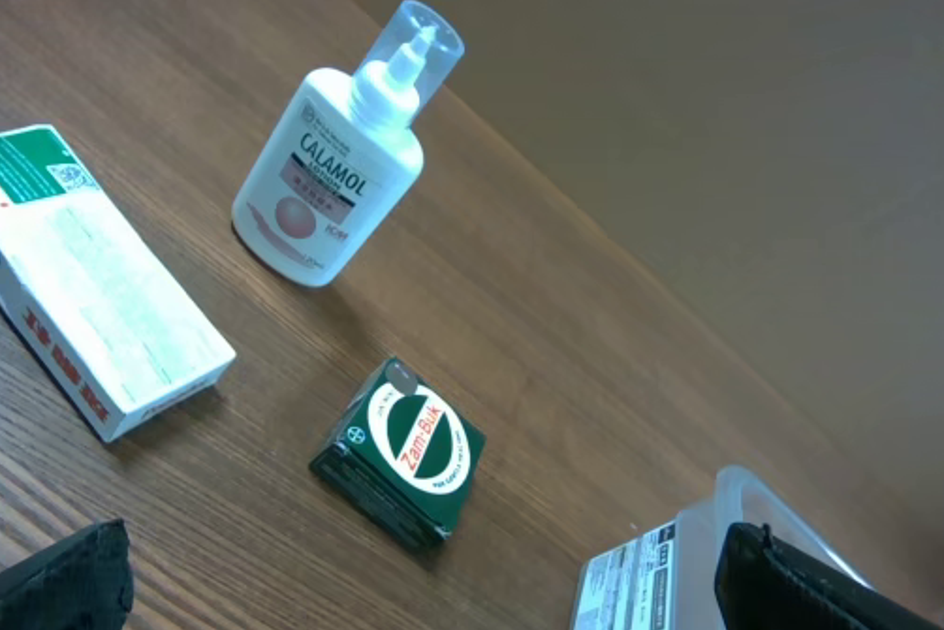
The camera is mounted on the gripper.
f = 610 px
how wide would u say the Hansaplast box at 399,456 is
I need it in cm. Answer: 6.4 cm
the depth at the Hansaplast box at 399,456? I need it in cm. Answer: 25.3 cm
